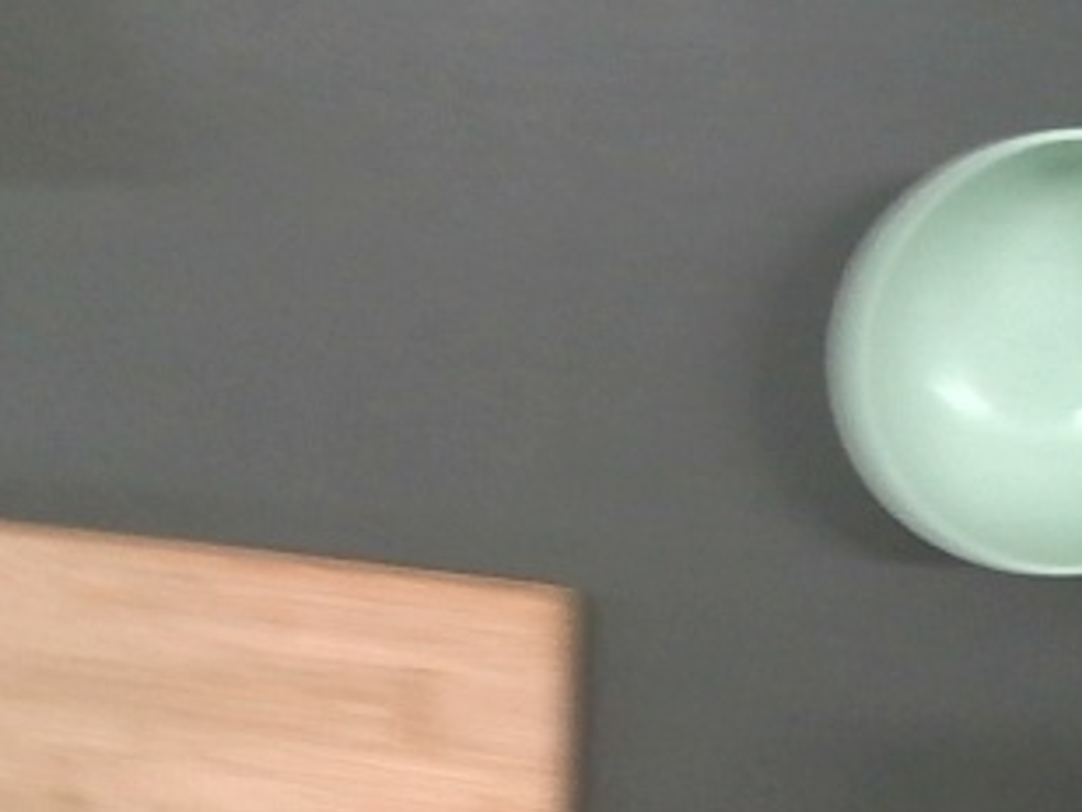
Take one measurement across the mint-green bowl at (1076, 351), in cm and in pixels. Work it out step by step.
Real span ≈ 13.5 cm
Edges: (1076, 131), (1076, 575)
Span in pixels = 575 - 131 = 444 px
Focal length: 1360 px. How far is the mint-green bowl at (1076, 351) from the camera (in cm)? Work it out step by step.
Distance from the camera = focal length × real span / span in pixels = 1360 × 13.5 / 444 = 41.4 cm
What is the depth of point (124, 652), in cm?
54.9
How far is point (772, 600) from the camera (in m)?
0.50
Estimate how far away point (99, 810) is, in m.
0.57
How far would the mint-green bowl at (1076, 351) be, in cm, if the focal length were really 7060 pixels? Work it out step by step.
Distance from the camera = focal length × real span / span in pixels = 7060 × 13.5 / 444 = 214.7 cm
